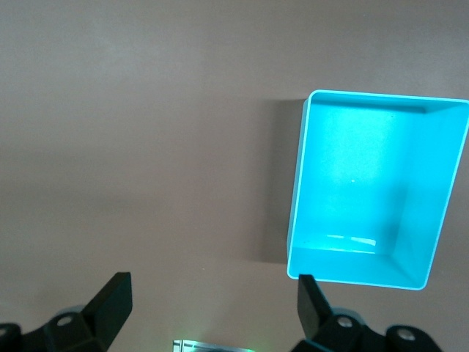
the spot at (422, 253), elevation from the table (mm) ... 81
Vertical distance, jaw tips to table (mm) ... 402
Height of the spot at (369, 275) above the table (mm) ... 86
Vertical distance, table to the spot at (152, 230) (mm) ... 0
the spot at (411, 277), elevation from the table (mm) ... 81
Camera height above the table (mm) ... 545
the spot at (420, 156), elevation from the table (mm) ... 20
